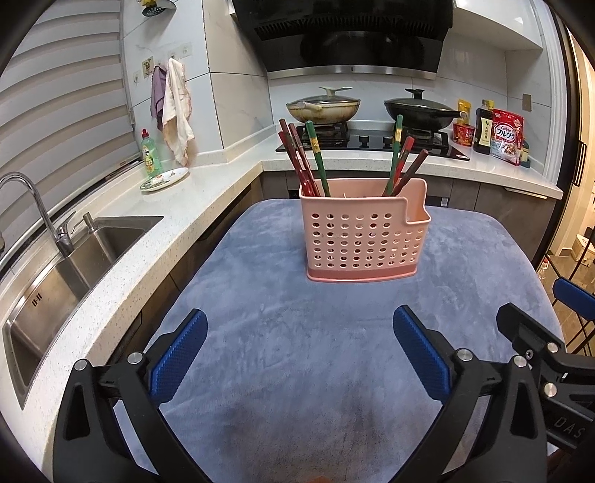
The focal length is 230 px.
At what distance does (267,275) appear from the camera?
14.78 inches

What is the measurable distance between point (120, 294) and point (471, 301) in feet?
1.831

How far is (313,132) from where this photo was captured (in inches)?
9.37

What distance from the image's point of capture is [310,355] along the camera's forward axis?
0.254 metres

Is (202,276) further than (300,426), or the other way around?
(202,276)

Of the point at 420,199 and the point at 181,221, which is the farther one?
the point at 181,221

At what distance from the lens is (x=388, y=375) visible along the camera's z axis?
219 millimetres

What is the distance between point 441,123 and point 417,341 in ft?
3.090

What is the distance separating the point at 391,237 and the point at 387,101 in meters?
0.784

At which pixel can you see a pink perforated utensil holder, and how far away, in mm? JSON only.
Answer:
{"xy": [363, 230], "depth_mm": 292}

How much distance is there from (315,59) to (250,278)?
3.547ft

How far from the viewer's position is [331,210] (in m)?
0.280

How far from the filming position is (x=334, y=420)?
18.5cm

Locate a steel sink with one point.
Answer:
(74, 260)

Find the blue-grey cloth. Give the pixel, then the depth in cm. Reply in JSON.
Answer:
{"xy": [279, 334], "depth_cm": 28.2}

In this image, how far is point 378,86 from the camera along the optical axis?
3.100ft

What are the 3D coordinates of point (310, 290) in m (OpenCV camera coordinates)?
(0.018, 0.075, 0.342)

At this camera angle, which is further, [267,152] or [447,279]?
[267,152]

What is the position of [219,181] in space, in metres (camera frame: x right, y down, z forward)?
(-0.229, -0.172, 0.622)

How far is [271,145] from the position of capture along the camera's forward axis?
935 millimetres
